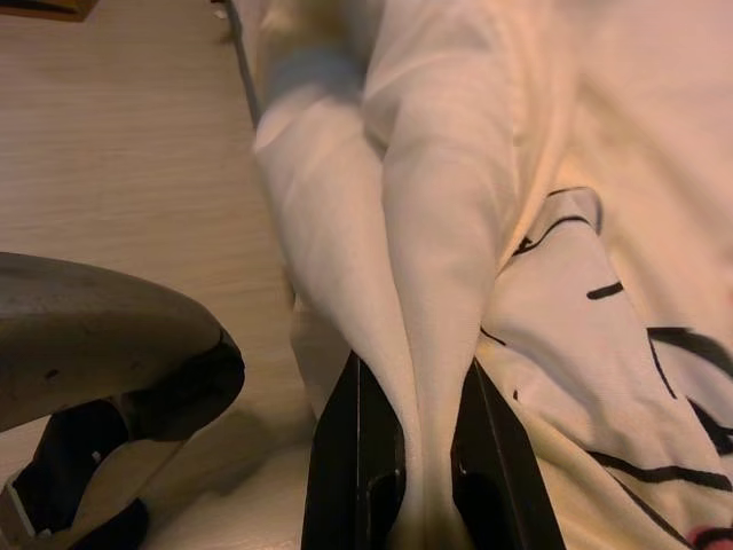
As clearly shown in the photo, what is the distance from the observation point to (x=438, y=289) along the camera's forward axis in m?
0.077

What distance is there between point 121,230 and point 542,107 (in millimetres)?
886

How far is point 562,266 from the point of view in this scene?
4.45 inches

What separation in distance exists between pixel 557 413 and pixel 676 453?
22mm

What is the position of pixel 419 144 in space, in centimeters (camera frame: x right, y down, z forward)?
(1.1, -2.6, 9.9)

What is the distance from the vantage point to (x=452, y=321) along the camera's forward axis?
0.075 m

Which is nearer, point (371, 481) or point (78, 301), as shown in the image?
point (371, 481)

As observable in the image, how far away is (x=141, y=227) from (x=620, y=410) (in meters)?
0.910

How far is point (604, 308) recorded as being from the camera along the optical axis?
0.106m

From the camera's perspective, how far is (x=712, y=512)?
3.40 inches

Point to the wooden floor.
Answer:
(127,127)

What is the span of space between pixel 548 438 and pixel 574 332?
0.025 metres

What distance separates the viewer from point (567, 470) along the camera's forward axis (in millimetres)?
87

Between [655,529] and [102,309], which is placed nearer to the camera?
[655,529]

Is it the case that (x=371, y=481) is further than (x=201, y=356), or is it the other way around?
(x=201, y=356)

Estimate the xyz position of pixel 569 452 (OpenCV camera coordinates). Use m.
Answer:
(0.038, 0.034, 0.087)

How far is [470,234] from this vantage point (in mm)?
85

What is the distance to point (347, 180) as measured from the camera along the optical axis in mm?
106
